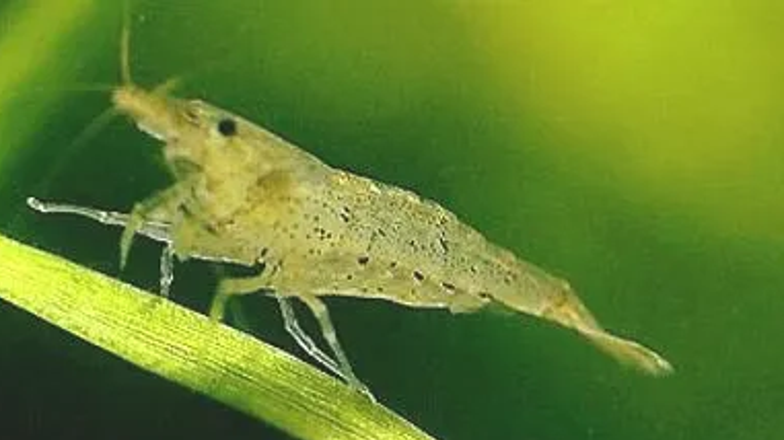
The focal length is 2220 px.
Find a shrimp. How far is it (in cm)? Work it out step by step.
Position in the image: (319, 229)
Endpoints: (29, 198), (665, 364)
Size in pixels = sqrt((665 - 29)^2 + (364 - 198)^2) = 657 px
Real size: about 2.6 cm
Depth = focal length * real size / size in pixels = 2220 * 2.6 / 657 = 8.8 cm
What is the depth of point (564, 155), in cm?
9.2
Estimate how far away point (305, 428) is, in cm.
9.0
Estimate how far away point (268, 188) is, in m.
0.087
